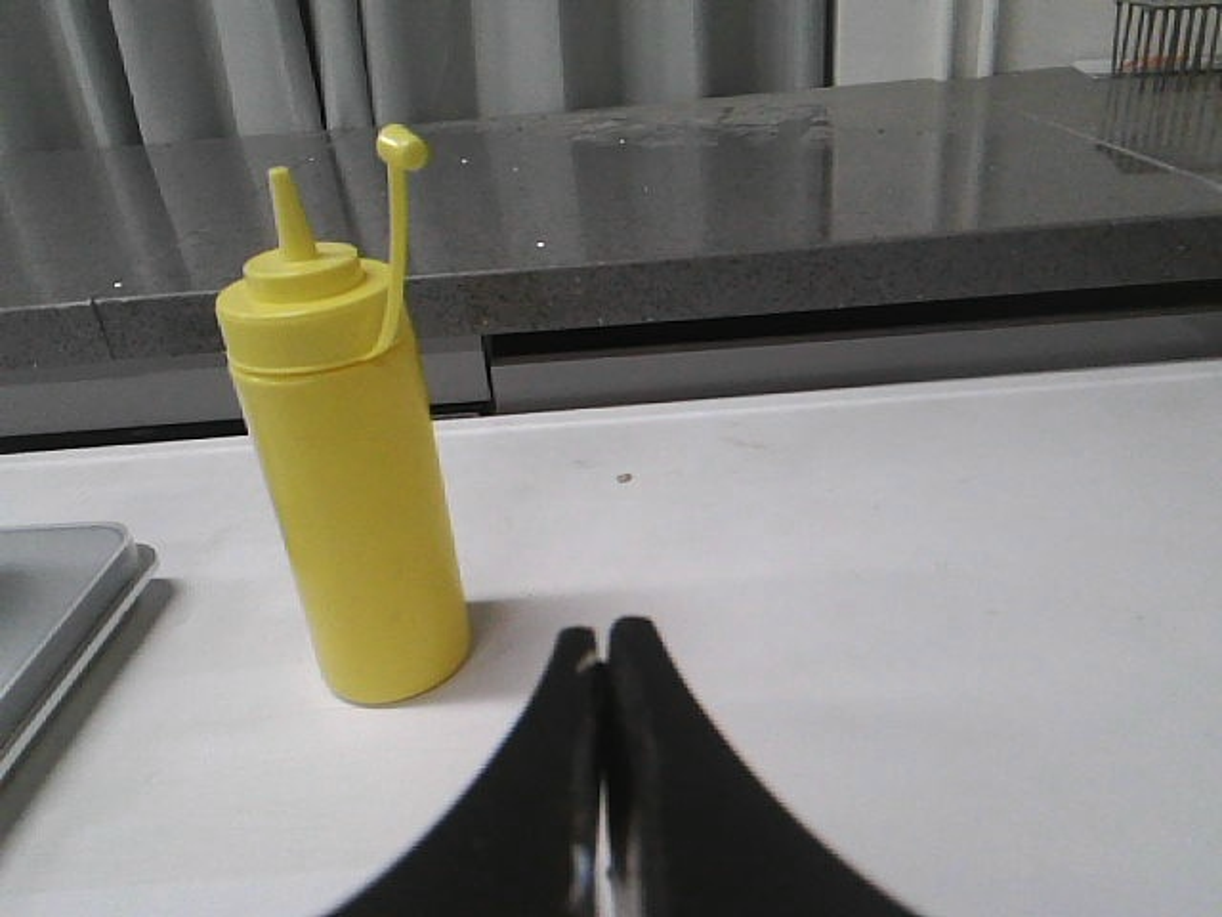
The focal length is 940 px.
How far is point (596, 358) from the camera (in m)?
0.594
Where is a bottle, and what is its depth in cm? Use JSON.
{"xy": [319, 339], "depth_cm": 29.0}
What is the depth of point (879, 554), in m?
0.430
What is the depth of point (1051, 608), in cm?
38.7
